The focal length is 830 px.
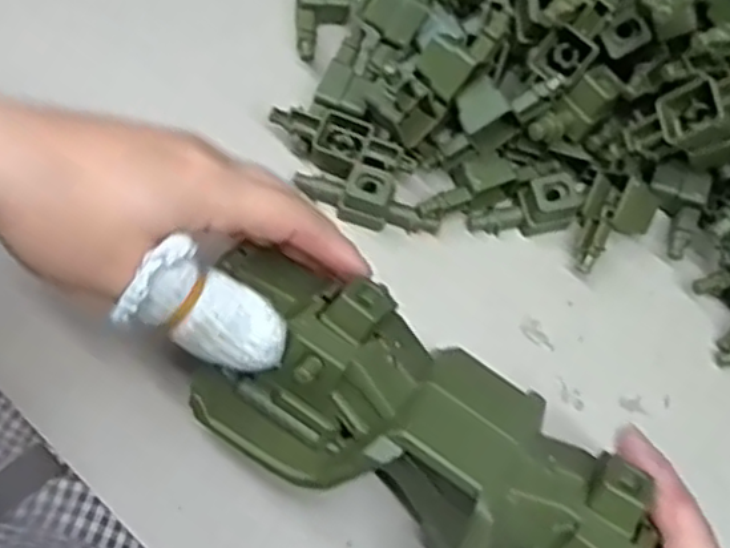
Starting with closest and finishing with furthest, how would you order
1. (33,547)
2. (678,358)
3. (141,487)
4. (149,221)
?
(149,221) < (141,487) < (678,358) < (33,547)

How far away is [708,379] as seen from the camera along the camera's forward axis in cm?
37.8

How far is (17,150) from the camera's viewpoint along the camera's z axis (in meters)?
0.246

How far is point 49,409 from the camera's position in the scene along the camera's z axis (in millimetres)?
341

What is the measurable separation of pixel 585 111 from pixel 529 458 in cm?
15.9

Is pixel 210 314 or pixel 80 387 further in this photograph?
pixel 80 387

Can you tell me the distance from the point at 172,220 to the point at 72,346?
0.373 ft

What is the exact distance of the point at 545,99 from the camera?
36.3cm

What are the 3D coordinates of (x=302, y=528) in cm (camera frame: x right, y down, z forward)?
(-2.7, 10.7, 34.4)

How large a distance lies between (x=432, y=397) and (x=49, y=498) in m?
0.330

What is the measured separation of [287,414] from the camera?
303 mm

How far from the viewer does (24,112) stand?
0.830ft

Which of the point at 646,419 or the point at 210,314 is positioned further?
the point at 646,419

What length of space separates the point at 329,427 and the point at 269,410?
23 millimetres

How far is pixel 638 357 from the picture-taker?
37.6 cm

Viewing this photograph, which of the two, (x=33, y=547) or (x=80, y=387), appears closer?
(x=80, y=387)

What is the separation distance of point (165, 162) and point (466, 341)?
16.4 cm

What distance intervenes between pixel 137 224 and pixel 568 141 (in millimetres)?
206

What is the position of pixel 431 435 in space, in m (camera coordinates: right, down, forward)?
(0.023, 0.057, 0.290)

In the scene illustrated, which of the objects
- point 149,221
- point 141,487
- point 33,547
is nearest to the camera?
point 149,221

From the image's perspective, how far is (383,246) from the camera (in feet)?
1.242

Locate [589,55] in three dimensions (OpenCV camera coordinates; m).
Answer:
(0.093, -0.091, 0.363)

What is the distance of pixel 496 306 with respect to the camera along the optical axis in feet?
1.237
